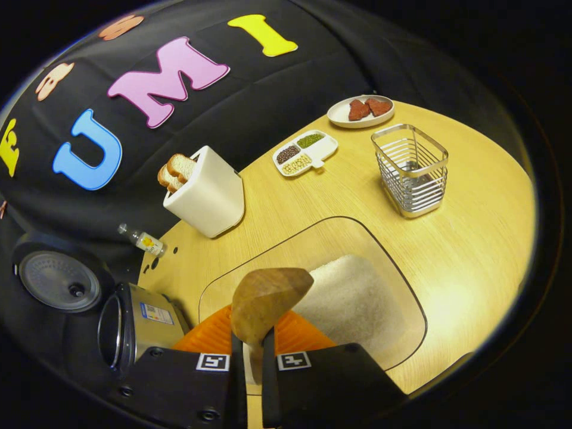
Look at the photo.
### What's the camera's distance to the plate seen at (340, 115)? No need to be exact.
The plate seen at (340, 115) sits about 48 centimetres away.

### what depth is the wooden spoon seen at (269, 302) at
No need to be exact.
Somewhere near 8 centimetres.

### Give the depth of the white toaster seen at (206, 193) relative to the camera. No need to be exact.
About 35 centimetres from the camera.

### What's the depth of point (298, 120) in this frame? No need to be exact.
Close to 65 centimetres.

### The divided dish seen at (307, 154) or point (151, 164): which one is farther away from the camera?
Point (151, 164).

### Give the depth of the small bottle seen at (143, 240) relative to the camera. No need to be exact.
I'd say 48 centimetres.

### Work out how far point (152, 282) is from the camera's viewpoint. No need to be exact.
Point (152, 282) sits about 51 centimetres away.

